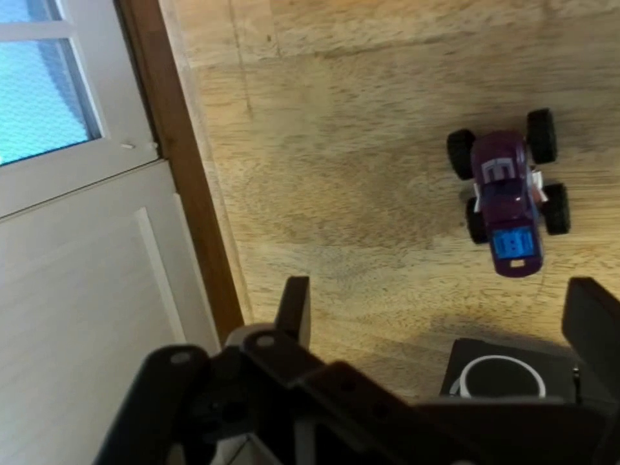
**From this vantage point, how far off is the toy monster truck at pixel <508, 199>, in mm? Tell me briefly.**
Depth: 222 millimetres.

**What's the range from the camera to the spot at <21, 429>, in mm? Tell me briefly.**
Roughly 1157 millimetres from the viewpoint.

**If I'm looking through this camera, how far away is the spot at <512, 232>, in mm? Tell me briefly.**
Roughly 228 millimetres.

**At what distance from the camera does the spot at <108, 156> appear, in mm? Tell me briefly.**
1421 millimetres.

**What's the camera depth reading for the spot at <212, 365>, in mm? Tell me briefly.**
Close to 114 millimetres.

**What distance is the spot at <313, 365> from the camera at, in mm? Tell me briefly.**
Approximately 103 millimetres.

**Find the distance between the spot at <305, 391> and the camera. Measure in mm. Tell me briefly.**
90 millimetres, roughly.

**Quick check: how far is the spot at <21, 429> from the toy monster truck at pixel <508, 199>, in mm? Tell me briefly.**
approx 1295 millimetres

